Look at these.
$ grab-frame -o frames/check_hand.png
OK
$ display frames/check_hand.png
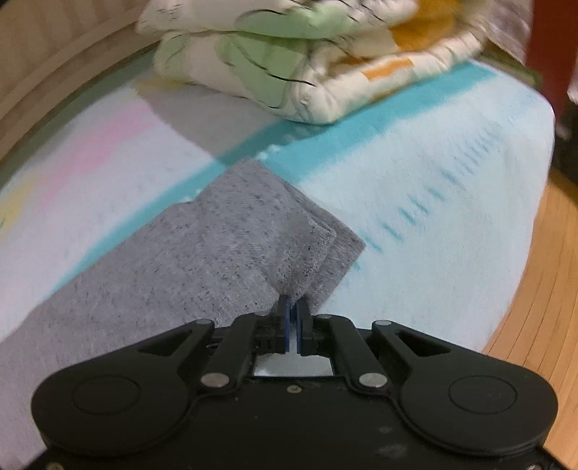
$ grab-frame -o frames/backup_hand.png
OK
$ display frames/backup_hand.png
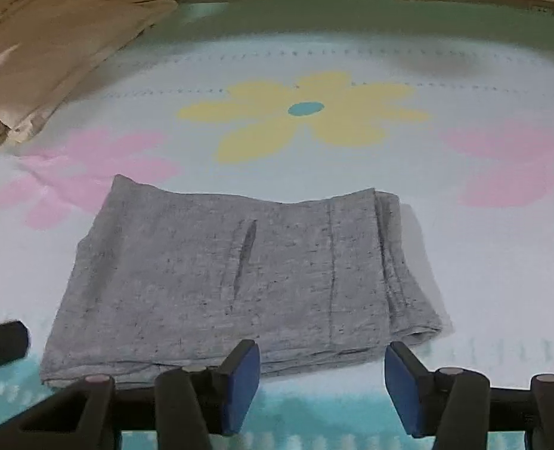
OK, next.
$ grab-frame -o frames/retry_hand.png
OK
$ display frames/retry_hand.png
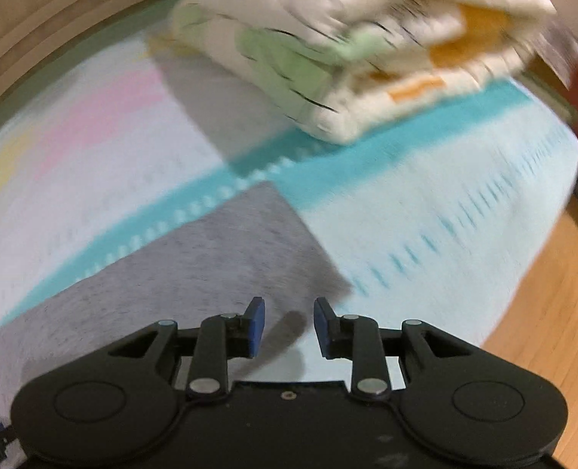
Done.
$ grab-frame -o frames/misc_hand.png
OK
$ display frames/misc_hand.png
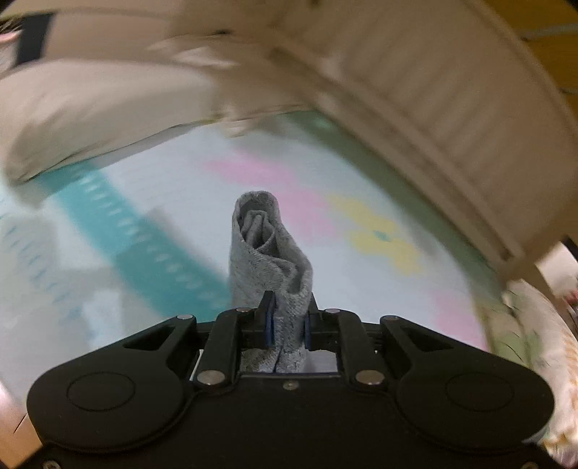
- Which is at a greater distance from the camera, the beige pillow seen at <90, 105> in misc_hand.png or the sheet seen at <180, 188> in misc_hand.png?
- The sheet
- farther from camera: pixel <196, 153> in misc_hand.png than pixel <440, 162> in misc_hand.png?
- No
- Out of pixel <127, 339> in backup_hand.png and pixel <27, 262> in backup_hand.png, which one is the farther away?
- Pixel <27, 262> in backup_hand.png
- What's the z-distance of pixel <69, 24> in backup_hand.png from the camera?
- 92.7 centimetres
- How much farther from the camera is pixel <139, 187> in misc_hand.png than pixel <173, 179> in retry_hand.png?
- 7.6 centimetres
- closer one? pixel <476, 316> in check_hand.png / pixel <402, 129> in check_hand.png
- Pixel <476, 316> in check_hand.png
